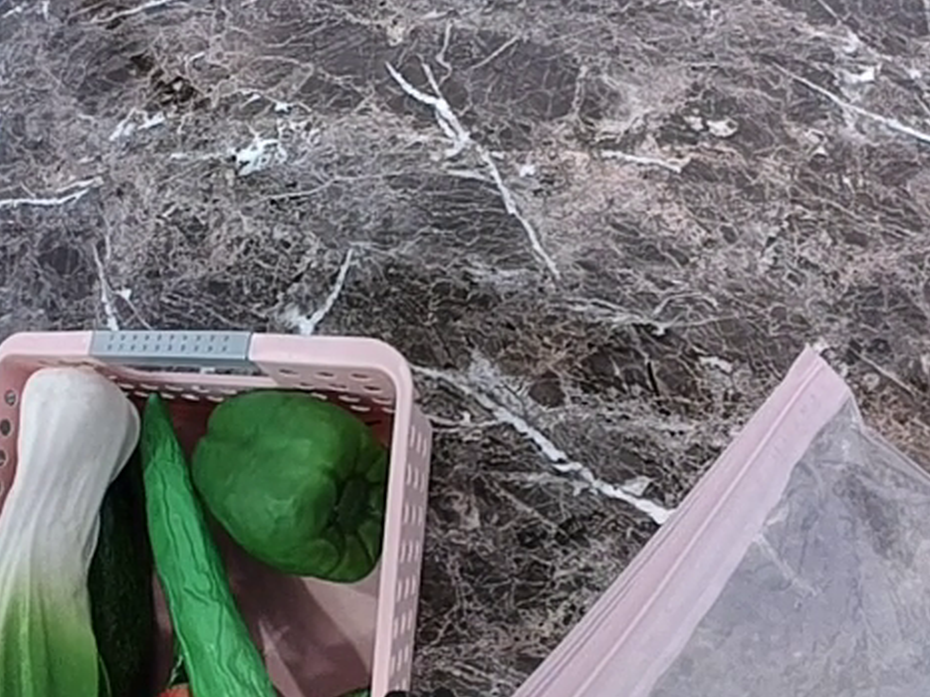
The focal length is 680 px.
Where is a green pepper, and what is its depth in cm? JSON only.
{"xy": [287, 468], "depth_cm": 25.0}
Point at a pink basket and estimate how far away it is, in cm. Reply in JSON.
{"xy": [331, 638], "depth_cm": 29.9}
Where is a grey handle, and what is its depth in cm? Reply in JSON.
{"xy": [138, 349], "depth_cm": 26.4}
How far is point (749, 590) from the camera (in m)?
0.271
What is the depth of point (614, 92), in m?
0.341
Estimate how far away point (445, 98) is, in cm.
36.2
